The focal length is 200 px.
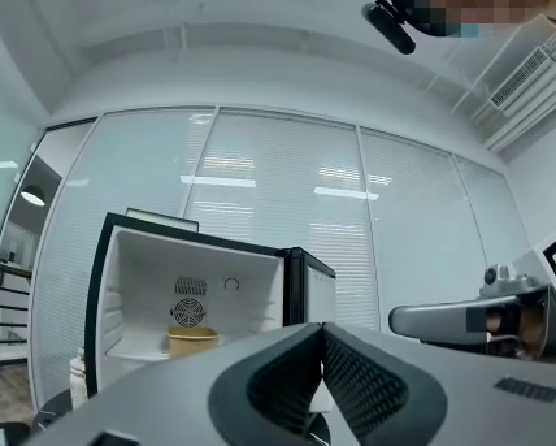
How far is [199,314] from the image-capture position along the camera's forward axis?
53.7 cm

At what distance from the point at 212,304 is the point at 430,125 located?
233.4 centimetres

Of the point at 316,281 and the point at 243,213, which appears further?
the point at 243,213

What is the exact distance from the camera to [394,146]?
4.439 feet

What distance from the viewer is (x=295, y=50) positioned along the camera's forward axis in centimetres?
175.6

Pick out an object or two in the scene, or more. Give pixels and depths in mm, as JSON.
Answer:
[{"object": "yellow container", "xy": [192, 340], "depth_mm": 371}]

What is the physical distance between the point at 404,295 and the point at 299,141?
3.975 feet

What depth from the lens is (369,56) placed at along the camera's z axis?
5.227ft

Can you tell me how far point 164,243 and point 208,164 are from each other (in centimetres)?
92.2

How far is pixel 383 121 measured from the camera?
1431 millimetres

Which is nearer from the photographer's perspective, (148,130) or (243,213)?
(243,213)

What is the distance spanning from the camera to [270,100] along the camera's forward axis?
55.97 inches

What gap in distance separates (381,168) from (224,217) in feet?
3.63

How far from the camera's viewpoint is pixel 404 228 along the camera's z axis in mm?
1097

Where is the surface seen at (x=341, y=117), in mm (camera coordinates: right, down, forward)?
(472, -846, 1398)

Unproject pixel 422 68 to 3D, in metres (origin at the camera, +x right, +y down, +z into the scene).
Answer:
(1.520, -1.788, 1.489)

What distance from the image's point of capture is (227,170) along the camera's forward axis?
1190 millimetres

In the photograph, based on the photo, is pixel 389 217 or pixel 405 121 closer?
pixel 389 217
